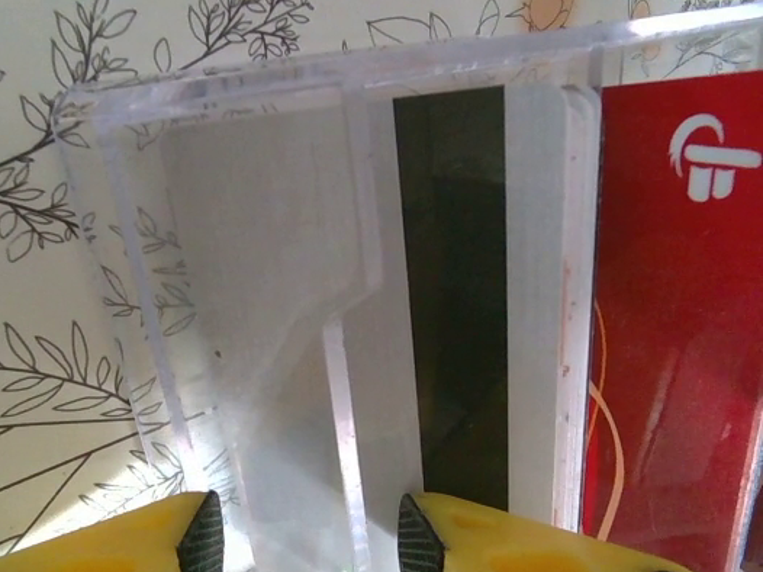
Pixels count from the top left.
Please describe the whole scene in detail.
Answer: A clear plastic piece with raised edges lies over a pale surface decorated with line drawings of leafy branches. Beneath or within it is a greyish-white area with a black vertical band, and to the right is a red panel bearing a white emblem and thin orange curved lines. Two yellow gripper fingers with dark ridged tips extend into view at the bottom.
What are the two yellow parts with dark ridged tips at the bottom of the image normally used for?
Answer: They are normally used for grasping and holding objects.
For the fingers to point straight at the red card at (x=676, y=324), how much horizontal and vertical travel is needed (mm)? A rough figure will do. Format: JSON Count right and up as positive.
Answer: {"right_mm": 50, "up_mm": 36}
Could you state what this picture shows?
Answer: The picture shows a close view of a transparent plastic item, a black band on a greyish-white background and a red panel with a white emblem, all on a leaf-patterned surface in front of a yellow gripper.
